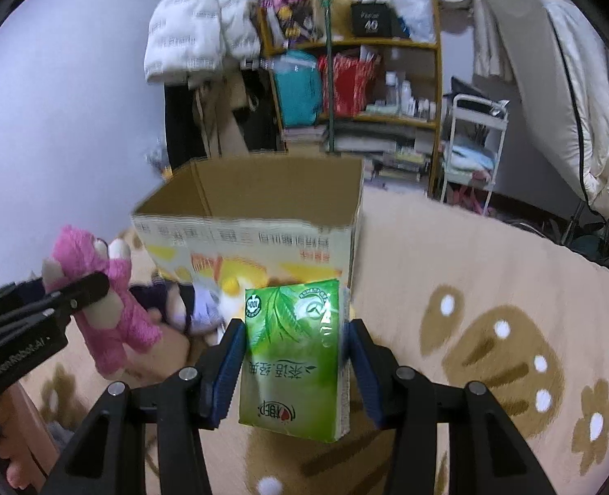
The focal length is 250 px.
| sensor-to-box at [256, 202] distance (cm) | 36 |
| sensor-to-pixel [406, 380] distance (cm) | 7 |
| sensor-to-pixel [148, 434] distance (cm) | 16 |
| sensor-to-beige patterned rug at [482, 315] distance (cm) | 23 |
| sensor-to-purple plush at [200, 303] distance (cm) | 23 |
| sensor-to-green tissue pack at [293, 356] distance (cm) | 10 |
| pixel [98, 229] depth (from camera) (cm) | 92 |
